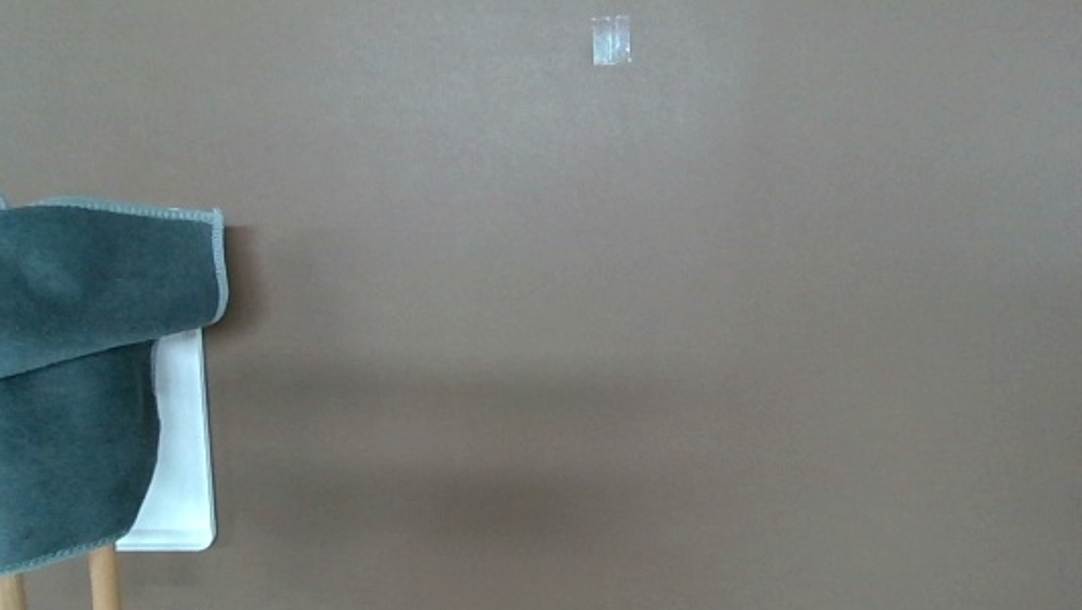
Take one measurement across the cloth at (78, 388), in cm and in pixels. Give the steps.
True size ≈ 19.6 cm
Opposite edges: (78, 198), (78, 552)
Size in pixels = 552 − 198 = 354 px
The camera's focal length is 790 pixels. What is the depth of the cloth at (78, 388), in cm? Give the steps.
Depth = focal length × true size ÷ size in pixels = 790 × 19.6 ÷ 354 = 43.7 cm
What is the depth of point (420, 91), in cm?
50.8
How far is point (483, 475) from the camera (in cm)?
55.2
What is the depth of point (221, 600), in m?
0.569
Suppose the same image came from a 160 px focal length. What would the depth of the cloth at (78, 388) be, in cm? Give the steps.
Depth = focal length × true size ÷ size in pixels = 160 × 19.6 ÷ 354 = 8.9 cm
